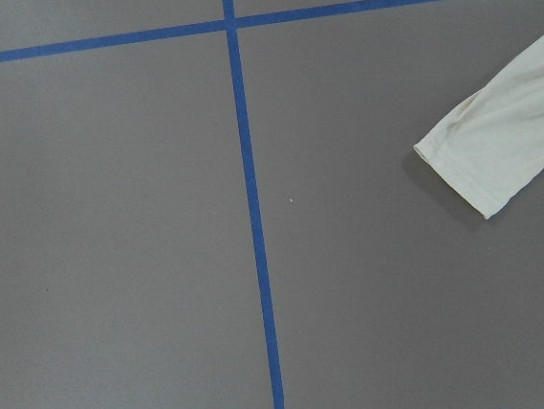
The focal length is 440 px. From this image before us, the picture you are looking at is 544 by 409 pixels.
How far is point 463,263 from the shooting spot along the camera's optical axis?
403mm

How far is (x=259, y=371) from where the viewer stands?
1.336 feet

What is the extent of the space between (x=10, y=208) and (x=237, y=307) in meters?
0.233

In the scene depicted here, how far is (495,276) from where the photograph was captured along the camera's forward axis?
1.316 ft

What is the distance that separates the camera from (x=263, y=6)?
41.9cm

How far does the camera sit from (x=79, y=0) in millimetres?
427

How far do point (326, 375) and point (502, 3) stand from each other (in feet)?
1.252

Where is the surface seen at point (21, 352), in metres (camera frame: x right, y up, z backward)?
(-0.233, -0.138, -0.418)

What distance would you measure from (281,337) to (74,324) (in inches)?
7.60

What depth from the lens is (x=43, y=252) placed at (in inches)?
16.56

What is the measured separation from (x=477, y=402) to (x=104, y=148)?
416 millimetres

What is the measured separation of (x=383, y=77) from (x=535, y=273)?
8.98 inches

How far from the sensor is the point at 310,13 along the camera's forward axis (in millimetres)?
417

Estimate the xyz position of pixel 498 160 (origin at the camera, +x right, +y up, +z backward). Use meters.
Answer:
(0.206, 0.040, -0.399)

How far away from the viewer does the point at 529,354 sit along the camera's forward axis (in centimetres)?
39.7

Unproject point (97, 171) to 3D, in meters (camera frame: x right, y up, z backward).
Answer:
(-0.163, 0.030, -0.421)

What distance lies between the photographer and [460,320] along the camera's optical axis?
40.1cm

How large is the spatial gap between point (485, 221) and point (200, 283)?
0.269m
